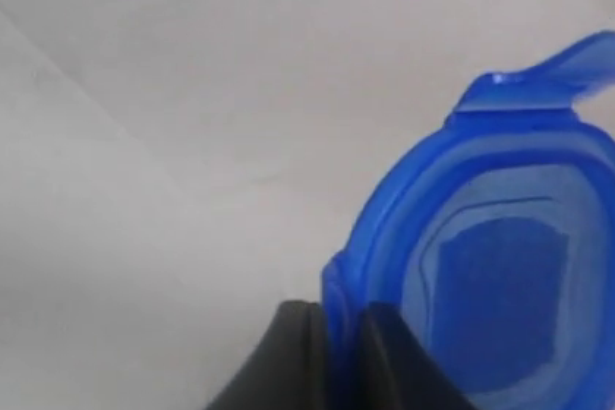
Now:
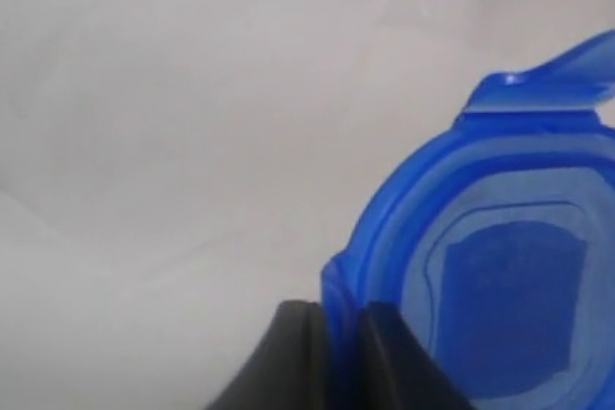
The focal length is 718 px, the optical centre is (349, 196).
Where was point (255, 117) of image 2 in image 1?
[358, 45]
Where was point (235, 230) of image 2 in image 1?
[314, 165]
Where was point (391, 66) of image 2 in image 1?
[515, 14]
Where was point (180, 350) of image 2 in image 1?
[233, 286]
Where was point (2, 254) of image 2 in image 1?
[58, 147]
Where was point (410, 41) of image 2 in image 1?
out of view
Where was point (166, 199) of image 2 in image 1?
[246, 118]
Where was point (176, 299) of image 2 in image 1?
[238, 229]
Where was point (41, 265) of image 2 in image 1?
[99, 167]
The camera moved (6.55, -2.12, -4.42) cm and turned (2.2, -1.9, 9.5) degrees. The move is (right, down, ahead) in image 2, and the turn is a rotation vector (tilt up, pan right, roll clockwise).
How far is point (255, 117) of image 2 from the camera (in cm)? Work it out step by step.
Match in image 1: (358, 45)
Lens distortion: small
Corrected for the turn = (358, 45) rotated by (-2.2, 1.9, -9.5) degrees = (359, 72)
Disparity in x = 359 - 255 = 104 px
Pixels from centre = 359 - 349 = 10 px
Depth = (focal length * move right - pixels from centre * move ahead) / disparity = (718 * 6.55 - 10 * (-4.42)) / 104 = (4702.9 - (-44.2)) / 104 = 4747.1 / 104 = 45.6 cm
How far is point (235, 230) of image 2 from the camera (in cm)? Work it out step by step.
Match in image 1: (314, 165)
Lens distortion: small
Corrected for the turn = (314, 165) rotated by (-2.2, 1.9, -9.5) degrees = (335, 197)
Disparity in x = 335 - 235 = 100 px
Pixels from centre = 335 - 349 = -14 px
Depth = (focal length * move right - pixels from centre * move ahead) / disparity = (718 * 6.55 - (-14) * (-4.42)) / 100 = (4702.9 - 61.88) / 100 = 4641.02 / 100 = 46.4 cm
